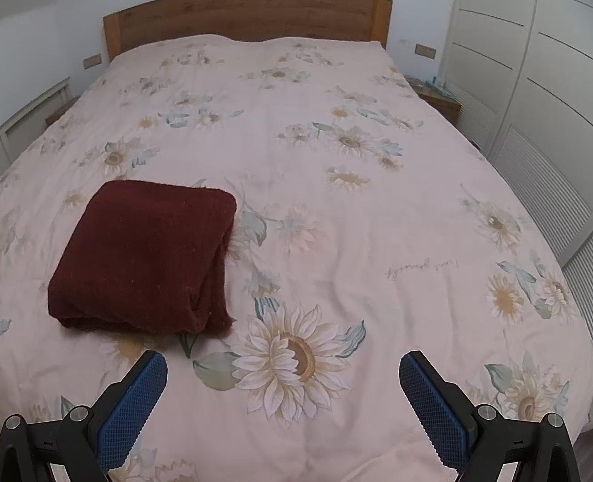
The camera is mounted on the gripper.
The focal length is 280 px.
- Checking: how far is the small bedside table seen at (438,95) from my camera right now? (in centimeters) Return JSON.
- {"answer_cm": 147.6}
